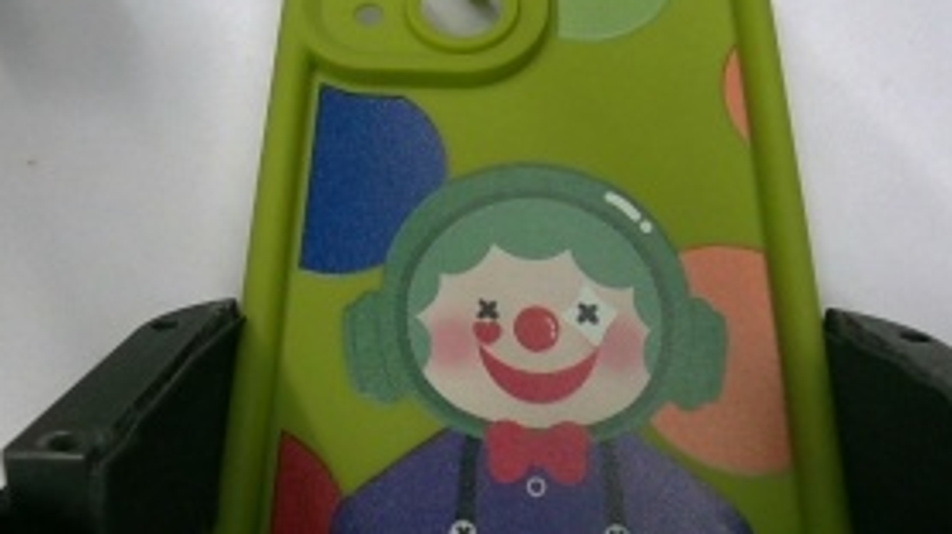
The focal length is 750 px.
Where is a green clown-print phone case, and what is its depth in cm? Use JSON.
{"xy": [535, 518], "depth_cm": 7.8}
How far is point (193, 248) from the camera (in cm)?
11.3
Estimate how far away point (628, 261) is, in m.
0.089
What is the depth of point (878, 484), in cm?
7.6
